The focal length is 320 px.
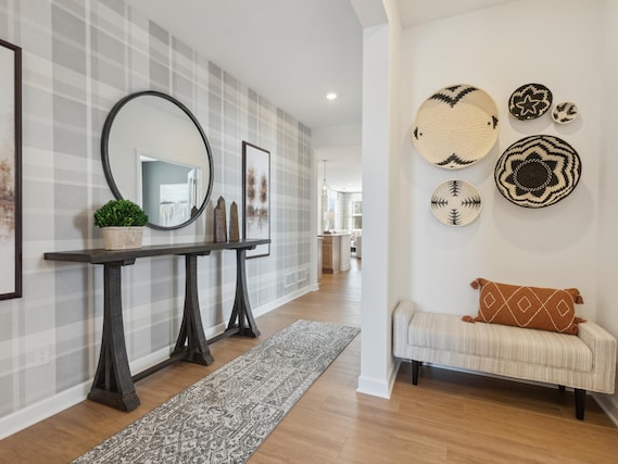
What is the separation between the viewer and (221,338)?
2.95m

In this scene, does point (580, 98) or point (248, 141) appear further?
point (248, 141)

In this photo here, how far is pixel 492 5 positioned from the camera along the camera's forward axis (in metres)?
2.36

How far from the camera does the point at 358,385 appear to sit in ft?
7.16

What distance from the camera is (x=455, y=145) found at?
2377 mm

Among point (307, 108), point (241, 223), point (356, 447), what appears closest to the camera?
point (356, 447)

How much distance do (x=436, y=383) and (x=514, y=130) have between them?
1862 millimetres

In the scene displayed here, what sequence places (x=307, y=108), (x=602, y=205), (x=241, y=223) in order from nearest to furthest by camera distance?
(x=602, y=205) < (x=241, y=223) < (x=307, y=108)

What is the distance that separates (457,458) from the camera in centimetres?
156

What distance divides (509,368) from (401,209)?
126 centimetres

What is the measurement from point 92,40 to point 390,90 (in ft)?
6.39

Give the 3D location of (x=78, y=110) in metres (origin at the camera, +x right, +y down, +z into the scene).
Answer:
(-1.44, -0.76, 1.98)

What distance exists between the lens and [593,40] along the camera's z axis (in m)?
2.16

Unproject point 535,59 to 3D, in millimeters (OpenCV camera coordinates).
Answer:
(1568, -1195, 2279)

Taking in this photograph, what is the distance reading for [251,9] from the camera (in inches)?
93.4

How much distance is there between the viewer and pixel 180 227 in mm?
2754

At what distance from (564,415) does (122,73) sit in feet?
11.7

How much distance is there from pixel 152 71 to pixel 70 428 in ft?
8.03

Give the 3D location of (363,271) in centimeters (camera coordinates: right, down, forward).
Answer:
(36, 26, 216)

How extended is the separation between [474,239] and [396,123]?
103cm

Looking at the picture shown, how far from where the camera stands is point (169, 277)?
268cm

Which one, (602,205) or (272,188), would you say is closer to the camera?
(602,205)

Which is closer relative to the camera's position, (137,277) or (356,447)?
(356,447)
